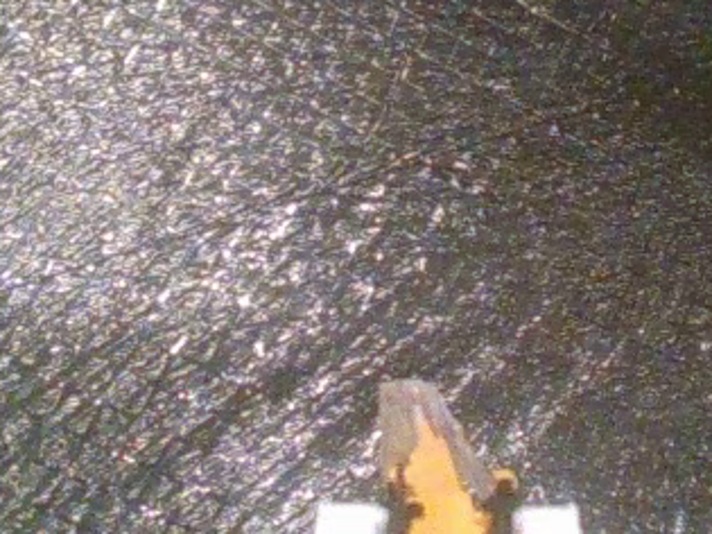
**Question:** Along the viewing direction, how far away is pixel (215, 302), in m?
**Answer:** 0.340

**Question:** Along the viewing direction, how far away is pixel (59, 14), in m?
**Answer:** 0.342

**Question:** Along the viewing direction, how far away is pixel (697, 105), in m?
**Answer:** 0.373

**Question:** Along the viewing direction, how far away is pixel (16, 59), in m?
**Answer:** 0.339

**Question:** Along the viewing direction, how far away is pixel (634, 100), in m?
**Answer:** 0.370

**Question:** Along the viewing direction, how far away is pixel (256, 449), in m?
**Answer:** 0.336

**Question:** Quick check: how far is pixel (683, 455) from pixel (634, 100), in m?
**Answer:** 0.096

